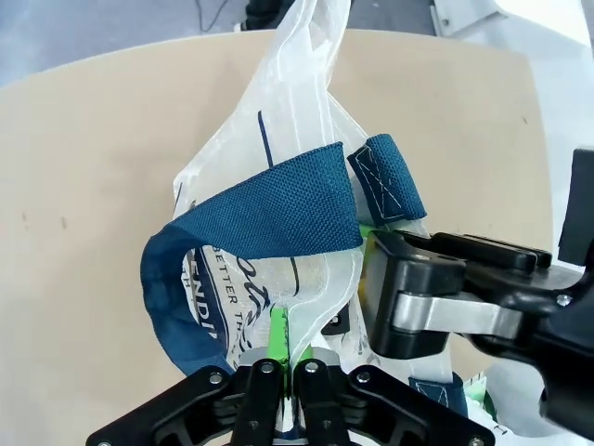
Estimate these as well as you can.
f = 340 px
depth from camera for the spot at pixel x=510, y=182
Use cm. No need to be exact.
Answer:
55
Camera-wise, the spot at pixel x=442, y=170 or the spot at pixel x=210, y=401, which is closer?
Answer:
spot at pixel x=210, y=401
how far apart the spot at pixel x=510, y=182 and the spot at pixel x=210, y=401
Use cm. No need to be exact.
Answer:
66
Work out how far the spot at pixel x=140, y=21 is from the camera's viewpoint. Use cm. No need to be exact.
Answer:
111
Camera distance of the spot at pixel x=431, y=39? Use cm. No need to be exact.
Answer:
48
